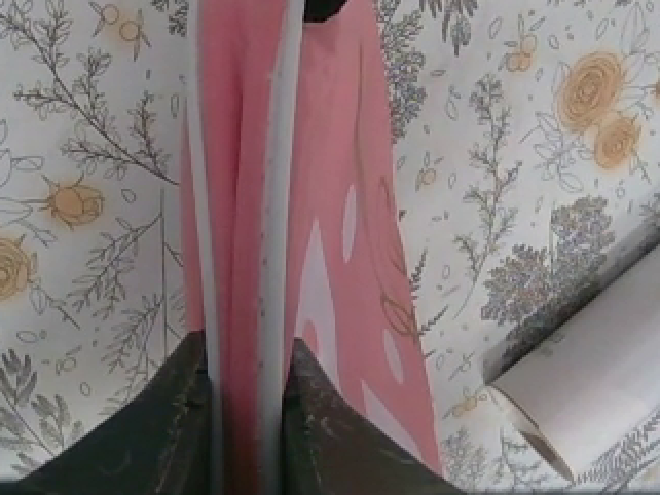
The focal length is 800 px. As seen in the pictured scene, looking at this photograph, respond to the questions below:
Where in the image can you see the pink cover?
(315, 173)

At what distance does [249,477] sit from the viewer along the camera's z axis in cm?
12.0

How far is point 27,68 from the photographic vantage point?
0.260 metres

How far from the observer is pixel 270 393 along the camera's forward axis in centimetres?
12.1

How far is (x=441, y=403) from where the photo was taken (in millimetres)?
459

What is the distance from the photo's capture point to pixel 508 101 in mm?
374

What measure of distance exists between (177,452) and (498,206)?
335mm

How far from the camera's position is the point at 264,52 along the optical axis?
136 mm

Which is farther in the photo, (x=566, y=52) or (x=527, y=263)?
(x=527, y=263)

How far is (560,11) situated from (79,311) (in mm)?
245

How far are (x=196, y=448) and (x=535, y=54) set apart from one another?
1.036 feet

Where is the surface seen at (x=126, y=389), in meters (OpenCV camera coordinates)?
(-0.089, 0.062, 0.345)

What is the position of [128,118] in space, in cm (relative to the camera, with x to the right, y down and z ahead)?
(-7.3, -4.7, 28.6)

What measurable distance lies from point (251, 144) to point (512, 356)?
1.208ft

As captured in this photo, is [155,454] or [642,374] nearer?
[155,454]

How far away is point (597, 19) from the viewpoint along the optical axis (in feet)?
1.233

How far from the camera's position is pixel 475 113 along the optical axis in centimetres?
36.7

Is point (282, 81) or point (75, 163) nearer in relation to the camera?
point (282, 81)
